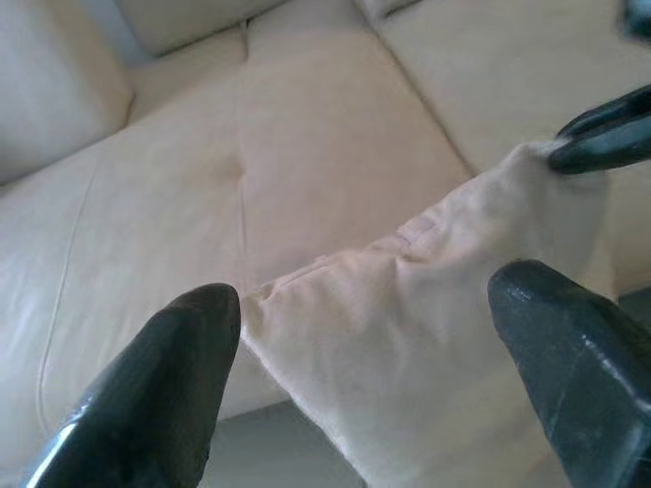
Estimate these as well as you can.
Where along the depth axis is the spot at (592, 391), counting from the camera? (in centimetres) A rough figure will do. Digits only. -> 7
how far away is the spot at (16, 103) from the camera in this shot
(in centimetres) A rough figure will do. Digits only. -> 79
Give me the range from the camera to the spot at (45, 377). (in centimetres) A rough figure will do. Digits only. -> 49
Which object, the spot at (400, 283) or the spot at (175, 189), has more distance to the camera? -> spot at (175, 189)
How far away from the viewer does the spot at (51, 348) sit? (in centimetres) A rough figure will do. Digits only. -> 50
